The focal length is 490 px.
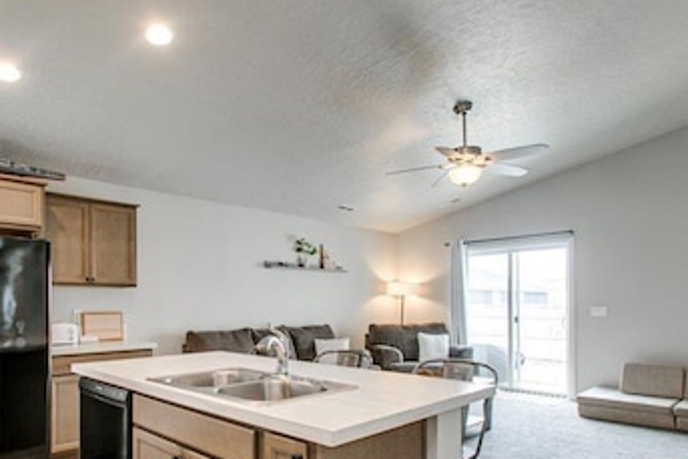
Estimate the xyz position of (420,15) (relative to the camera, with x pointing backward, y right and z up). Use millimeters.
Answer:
(-3093, 392, 1182)

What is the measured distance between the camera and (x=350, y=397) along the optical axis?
1703 mm

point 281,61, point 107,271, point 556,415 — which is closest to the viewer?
point 281,61

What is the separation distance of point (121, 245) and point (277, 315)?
2.51m

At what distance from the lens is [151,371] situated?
2278mm

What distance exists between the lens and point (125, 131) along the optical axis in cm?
374

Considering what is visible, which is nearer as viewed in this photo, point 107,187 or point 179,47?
point 179,47

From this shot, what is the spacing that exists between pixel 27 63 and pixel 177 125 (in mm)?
1154

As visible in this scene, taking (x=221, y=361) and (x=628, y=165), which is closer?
(x=221, y=361)

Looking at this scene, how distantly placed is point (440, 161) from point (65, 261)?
3.83m

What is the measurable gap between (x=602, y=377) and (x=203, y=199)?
517cm

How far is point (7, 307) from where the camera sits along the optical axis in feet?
9.56

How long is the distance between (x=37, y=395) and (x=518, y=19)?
3945 millimetres

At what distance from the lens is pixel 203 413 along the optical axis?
167cm

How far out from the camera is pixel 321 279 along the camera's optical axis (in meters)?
7.05

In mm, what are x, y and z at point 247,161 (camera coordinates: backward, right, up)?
(-4705, -959, 611)

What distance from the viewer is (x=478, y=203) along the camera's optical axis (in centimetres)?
741

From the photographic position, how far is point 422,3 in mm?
2994

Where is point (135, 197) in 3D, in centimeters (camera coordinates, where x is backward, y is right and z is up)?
(-485, -217, 31)

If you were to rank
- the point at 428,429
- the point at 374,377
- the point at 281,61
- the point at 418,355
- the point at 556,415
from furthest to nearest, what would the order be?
the point at 418,355
the point at 556,415
the point at 281,61
the point at 374,377
the point at 428,429

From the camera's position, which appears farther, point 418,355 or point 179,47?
point 418,355

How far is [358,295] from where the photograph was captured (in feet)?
25.1

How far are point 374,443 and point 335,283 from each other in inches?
227
